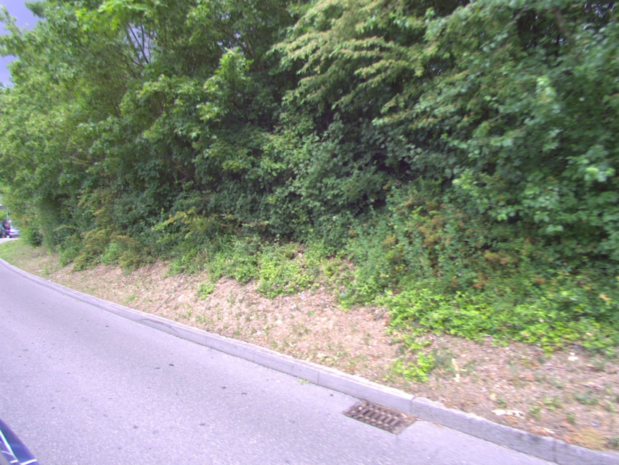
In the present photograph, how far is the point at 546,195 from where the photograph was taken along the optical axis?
3577 millimetres

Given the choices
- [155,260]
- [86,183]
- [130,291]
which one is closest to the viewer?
[130,291]

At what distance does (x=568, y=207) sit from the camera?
3466 mm

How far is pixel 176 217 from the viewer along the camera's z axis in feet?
27.7

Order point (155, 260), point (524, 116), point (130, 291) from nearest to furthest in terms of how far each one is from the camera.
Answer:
point (524, 116), point (130, 291), point (155, 260)

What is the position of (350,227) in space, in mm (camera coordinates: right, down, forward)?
(620, -67, 5891)

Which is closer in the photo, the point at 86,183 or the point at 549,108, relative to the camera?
the point at 549,108

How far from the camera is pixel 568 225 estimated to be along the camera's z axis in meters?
3.47

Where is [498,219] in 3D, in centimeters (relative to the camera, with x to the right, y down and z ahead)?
(196, -13, 409)

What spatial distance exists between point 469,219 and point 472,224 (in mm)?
273

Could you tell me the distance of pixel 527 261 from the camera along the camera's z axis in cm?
378

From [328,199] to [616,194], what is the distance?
3.97m

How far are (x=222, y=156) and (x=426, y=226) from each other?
348 centimetres

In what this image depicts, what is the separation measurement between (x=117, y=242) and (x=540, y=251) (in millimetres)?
9843

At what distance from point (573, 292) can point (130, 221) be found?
32.0ft

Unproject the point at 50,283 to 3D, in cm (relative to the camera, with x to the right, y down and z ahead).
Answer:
(-727, 138, 1102)

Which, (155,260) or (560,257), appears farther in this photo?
(155,260)

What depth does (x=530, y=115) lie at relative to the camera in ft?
11.8

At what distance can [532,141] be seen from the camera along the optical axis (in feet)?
11.3

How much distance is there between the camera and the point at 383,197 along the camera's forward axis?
571cm

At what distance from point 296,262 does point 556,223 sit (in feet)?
11.5

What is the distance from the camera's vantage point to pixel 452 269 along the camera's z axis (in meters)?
4.19

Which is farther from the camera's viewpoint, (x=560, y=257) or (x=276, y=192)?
(x=276, y=192)
